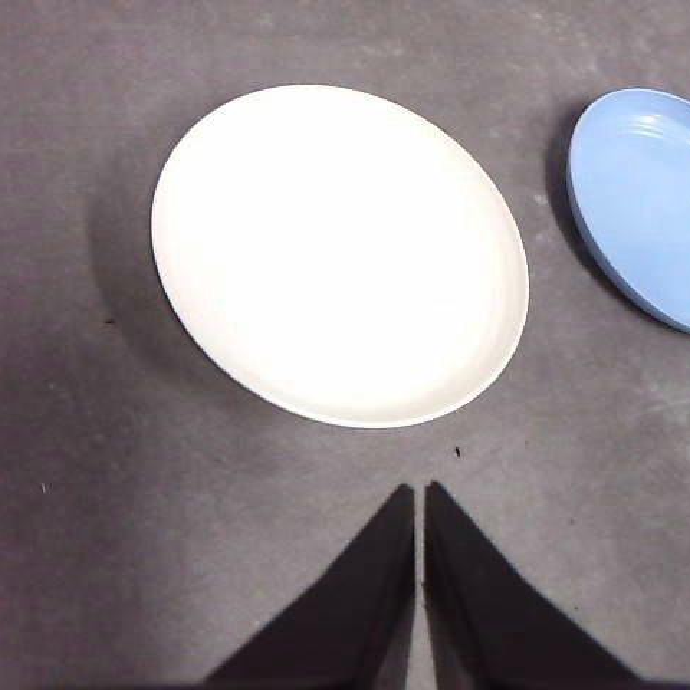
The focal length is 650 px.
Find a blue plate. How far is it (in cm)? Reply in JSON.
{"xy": [686, 210], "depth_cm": 48.8}
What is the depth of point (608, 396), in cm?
40.2
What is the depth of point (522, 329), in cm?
39.8
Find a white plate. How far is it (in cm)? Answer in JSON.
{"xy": [339, 252], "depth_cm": 36.8}
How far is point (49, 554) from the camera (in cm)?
26.5
